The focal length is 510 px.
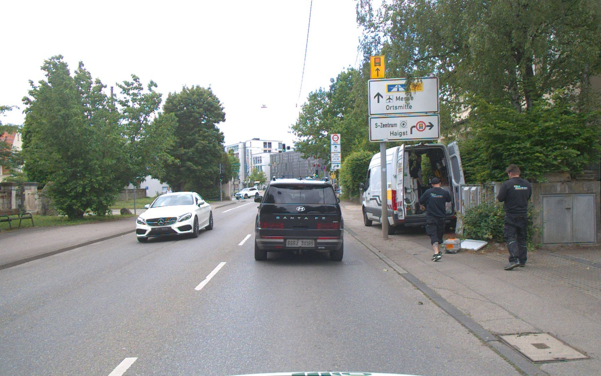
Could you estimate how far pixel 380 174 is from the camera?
16.8 metres

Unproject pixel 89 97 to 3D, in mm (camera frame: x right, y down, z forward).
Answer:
(-10467, -4031, 24508)

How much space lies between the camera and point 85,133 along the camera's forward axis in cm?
2309

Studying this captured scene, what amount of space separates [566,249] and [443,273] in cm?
384

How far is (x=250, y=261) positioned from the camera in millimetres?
10731

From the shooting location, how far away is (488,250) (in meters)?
11.1

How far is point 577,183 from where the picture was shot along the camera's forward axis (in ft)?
36.9

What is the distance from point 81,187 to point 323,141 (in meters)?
28.3

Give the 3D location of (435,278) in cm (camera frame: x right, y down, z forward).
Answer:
(215, 147, 832)

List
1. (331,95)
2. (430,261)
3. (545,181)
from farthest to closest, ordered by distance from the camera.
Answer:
(331,95) → (545,181) → (430,261)

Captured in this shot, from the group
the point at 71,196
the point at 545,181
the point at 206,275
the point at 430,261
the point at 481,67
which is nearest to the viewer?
the point at 206,275

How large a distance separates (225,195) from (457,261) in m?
59.2

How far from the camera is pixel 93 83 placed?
79.2 ft

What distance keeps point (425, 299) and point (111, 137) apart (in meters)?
19.9

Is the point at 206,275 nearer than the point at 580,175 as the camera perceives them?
Yes

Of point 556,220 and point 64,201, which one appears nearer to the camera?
point 556,220

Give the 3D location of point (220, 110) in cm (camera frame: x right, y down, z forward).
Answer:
(-875, -729, 5193)

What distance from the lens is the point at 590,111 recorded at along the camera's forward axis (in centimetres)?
1192

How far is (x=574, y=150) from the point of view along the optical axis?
1097 cm

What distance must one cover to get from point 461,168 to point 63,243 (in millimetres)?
12040

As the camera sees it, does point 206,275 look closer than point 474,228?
Yes

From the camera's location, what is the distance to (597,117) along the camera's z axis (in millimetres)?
12322

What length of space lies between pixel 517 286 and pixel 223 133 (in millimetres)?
48441
